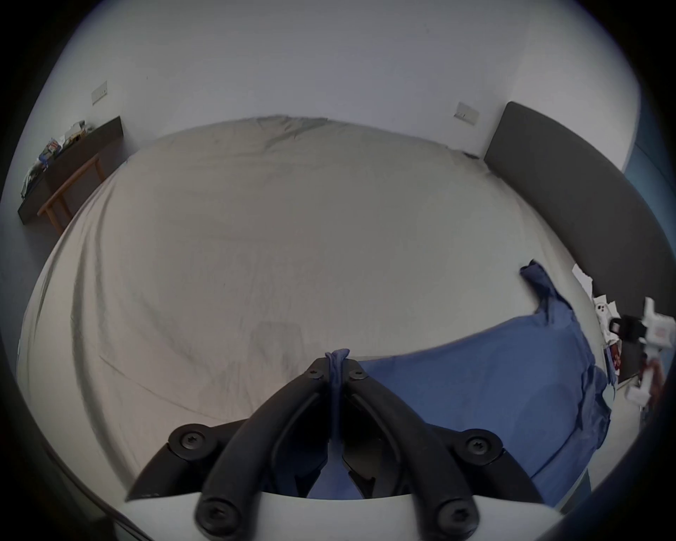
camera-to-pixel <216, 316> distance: 18.5 centimeters
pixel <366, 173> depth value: 43.5 centimeters
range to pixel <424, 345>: 20.0 centimeters
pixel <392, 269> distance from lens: 26.0 centimeters
